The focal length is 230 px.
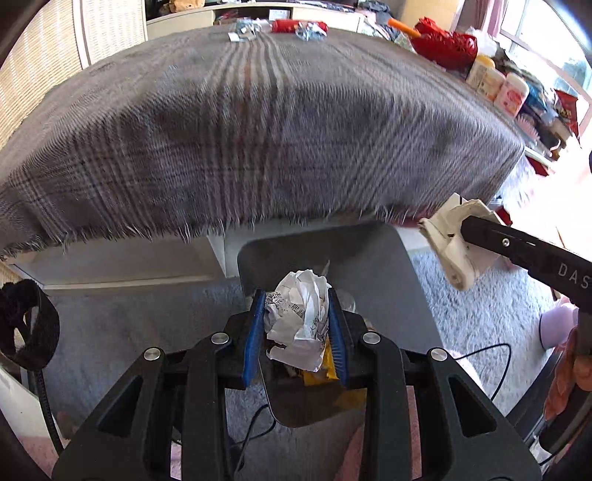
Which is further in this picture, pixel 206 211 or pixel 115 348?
pixel 115 348

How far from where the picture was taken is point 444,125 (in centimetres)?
16.0

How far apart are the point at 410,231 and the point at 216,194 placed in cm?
46.7

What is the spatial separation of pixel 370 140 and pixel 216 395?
0.193 m

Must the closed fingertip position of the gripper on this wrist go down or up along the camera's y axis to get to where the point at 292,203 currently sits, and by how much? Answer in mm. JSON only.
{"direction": "up", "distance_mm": 69}

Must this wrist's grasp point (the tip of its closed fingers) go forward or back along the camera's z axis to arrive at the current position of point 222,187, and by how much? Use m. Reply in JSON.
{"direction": "forward", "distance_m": 0.054}

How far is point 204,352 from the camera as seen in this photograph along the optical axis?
0.221 feet

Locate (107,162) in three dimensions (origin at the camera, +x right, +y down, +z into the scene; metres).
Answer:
(-0.147, -0.059, 0.124)

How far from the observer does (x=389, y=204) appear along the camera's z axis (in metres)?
0.261

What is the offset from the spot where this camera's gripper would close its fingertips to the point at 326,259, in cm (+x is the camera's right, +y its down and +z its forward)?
(3.2, -1.3, 10.9)

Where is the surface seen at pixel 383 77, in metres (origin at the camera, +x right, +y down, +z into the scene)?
(0.080, -0.148, 0.161)

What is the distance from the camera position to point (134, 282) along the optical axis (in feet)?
1.219

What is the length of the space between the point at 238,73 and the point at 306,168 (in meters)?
0.097

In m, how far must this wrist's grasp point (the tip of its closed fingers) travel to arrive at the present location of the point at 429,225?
0.099

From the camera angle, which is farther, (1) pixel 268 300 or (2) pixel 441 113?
(2) pixel 441 113

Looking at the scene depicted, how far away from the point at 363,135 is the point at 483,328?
635 millimetres

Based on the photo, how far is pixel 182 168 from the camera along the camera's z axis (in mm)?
156

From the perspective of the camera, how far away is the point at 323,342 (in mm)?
103

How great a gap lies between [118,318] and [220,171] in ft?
1.445

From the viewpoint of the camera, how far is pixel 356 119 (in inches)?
5.90

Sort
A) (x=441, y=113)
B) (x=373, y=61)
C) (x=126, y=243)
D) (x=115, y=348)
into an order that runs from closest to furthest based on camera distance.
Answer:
(x=441, y=113) < (x=373, y=61) < (x=126, y=243) < (x=115, y=348)

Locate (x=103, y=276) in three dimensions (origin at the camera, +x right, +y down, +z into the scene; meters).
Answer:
(-0.410, 0.081, 0.350)

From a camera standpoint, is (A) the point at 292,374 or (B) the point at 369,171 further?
(B) the point at 369,171

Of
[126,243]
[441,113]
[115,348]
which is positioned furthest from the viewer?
[115,348]

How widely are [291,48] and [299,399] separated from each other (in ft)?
1.154

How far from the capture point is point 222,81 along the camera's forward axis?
11.9cm

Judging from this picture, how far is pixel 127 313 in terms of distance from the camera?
1.217ft
